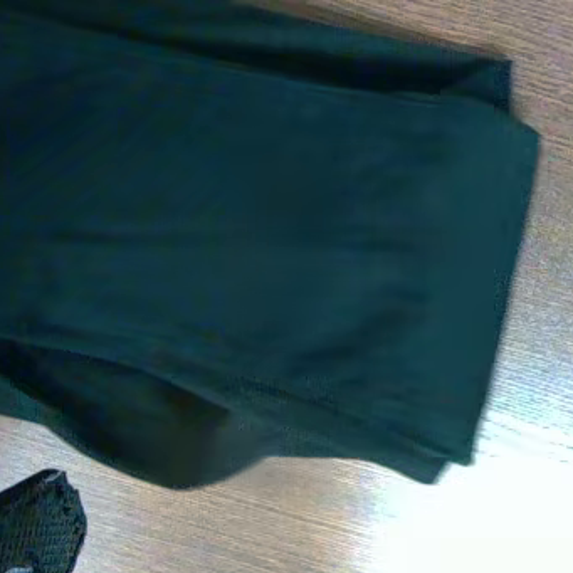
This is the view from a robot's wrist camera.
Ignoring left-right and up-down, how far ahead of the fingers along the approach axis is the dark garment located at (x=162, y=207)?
227 mm.
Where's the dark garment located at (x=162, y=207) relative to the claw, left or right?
Left.
